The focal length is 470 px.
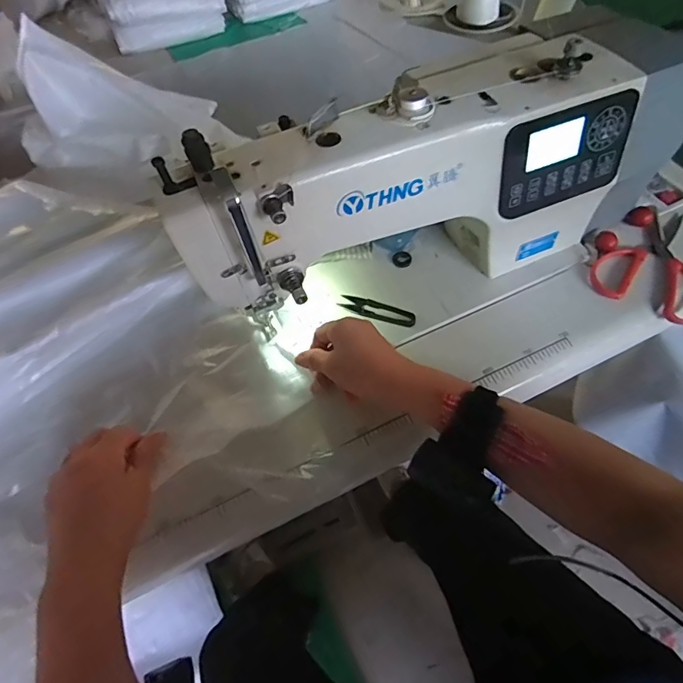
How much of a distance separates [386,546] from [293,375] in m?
0.75

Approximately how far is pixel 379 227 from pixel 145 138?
896 millimetres

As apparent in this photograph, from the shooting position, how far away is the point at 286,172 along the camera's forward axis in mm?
379

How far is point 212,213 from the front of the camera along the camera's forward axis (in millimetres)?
371

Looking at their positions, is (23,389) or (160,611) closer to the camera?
(23,389)

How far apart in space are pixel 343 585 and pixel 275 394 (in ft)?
2.62

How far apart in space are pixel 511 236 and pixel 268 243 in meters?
0.33

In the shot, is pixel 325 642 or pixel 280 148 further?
pixel 325 642

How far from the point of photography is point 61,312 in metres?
0.56

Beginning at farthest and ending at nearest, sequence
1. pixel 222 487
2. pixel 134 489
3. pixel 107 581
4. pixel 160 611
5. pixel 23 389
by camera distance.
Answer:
pixel 160 611 → pixel 23 389 → pixel 222 487 → pixel 134 489 → pixel 107 581

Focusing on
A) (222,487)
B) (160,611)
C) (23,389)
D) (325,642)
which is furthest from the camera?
(325,642)

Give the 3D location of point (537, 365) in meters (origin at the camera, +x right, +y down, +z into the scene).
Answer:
(0.220, 0.026, 0.517)

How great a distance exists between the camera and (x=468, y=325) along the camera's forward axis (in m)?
0.58

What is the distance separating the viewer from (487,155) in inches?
16.51

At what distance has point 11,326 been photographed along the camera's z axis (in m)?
0.55

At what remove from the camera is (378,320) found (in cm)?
56.7

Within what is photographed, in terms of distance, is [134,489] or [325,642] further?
[325,642]

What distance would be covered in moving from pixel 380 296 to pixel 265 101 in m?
2.30

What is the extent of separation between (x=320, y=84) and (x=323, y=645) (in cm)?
236.8

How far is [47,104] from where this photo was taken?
1.07m

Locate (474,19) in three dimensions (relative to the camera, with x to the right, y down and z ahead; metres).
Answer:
(0.227, -0.551, 0.758)

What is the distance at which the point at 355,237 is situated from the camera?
1.447 ft

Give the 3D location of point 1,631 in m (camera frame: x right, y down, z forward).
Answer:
(-0.273, 0.233, 0.420)
